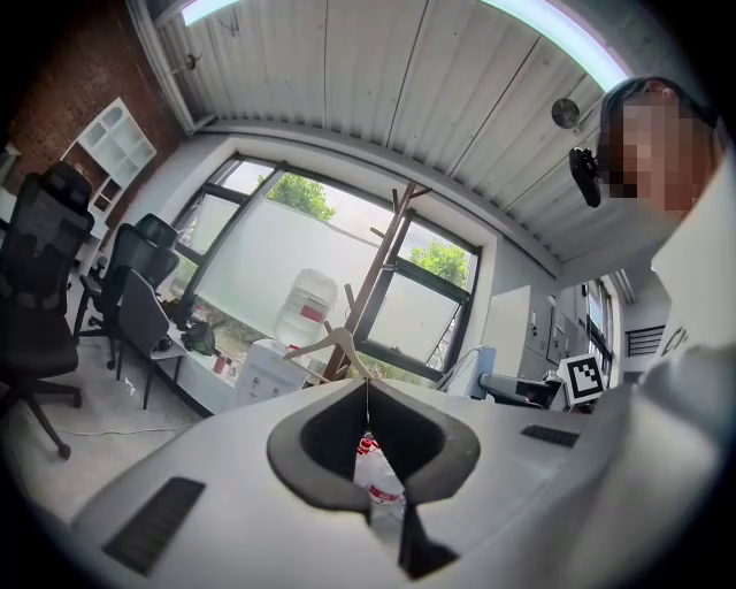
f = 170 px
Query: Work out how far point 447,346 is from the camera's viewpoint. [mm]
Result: 1661 millimetres.
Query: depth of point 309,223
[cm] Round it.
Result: 172 centimetres.
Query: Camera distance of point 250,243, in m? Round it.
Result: 1.59 metres.
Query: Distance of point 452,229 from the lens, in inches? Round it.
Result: 74 inches.
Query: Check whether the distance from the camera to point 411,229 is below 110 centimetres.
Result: No.
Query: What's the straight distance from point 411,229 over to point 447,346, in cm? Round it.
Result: 135 centimetres.
